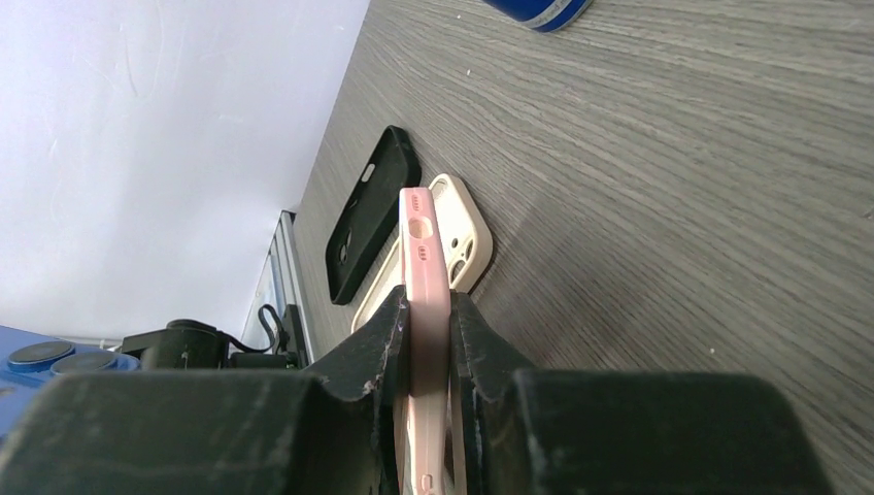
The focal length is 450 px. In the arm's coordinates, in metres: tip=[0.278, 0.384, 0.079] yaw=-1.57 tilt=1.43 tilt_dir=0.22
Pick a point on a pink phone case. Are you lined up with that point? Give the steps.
Pink phone case: pixel (423, 265)
Spot straight below the gripper: (562, 326)
Offset right in the image ≈ 0.018 m, ignoring height (the point only appears left of the landing spot because of the viewpoint)
Offset up in the image ≈ 0.003 m
Image right, in the arm's axes = (cos(yaw), sin(yaw)) = (cos(-1.57), sin(-1.57)) = (0.001, -1.000)
Image up, in the arm's axes = (-sin(yaw), cos(yaw)) = (1.000, 0.001)
Move = offset right · image right + offset up · image up = 0.018 · (0.001, -1.000) + 0.003 · (1.000, 0.001) = (0.003, -0.018) m
Target = tip + move = (0.278, 0.384) + (0.003, -0.018) = (0.281, 0.366) m
Length of the move = √(0.003² + (-0.018)²) = 0.018 m
Lined up (within 0.02 m)? 0.018 < 0.02, so yes
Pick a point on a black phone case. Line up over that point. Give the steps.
Black phone case: pixel (390, 169)
Spot straight below the gripper: (562, 326)
Offset right in the image ≈ -0.148 m
Offset up in the image ≈ 0.158 m
Image right, in the arm's axes = (cos(yaw), sin(yaw)) = (cos(-1.57), sin(-1.57)) = (0.001, -1.000)
Image up, in the arm's axes = (-sin(yaw), cos(yaw)) = (1.000, 0.001)
Move = offset right · image right + offset up · image up = -0.148 · (0.001, -1.000) + 0.158 · (1.000, 0.001) = (0.158, 0.148) m
Target = tip + move = (0.278, 0.384) + (0.158, 0.148) = (0.436, 0.532) m
Length of the move = √(0.158² + 0.148²) = 0.216 m
Lined up already (within 0.02 m)? 0.216 ≥ 0.02, so no
